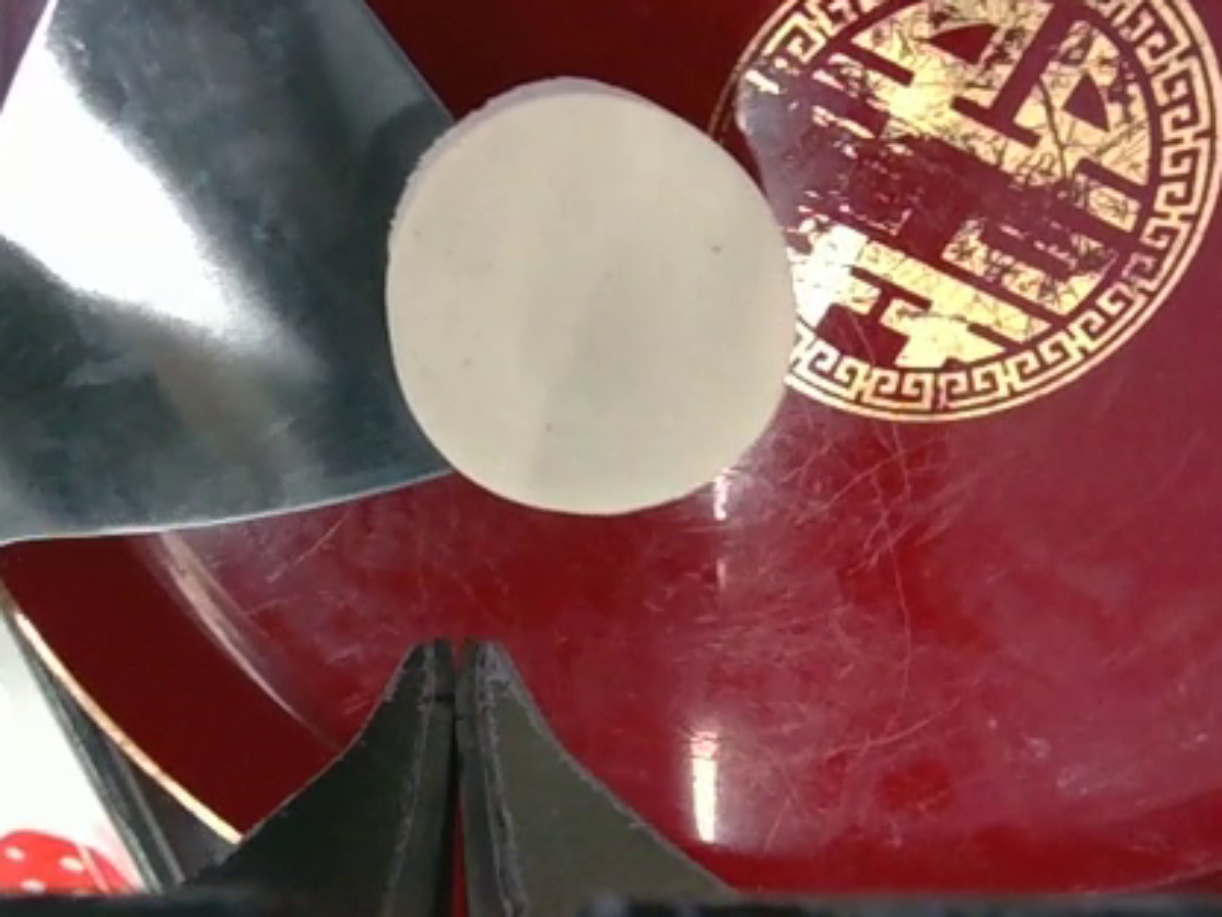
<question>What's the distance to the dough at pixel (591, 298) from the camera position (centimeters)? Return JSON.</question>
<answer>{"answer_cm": 15.1}</answer>
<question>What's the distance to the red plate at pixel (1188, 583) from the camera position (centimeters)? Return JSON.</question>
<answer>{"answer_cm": 20.4}</answer>
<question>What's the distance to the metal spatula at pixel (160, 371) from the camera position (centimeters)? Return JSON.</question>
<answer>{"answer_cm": 17.3}</answer>
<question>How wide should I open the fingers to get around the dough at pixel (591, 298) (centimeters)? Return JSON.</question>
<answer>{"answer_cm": 4.8}</answer>
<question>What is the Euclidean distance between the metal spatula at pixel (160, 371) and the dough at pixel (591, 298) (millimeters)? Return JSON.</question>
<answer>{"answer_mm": 61}</answer>
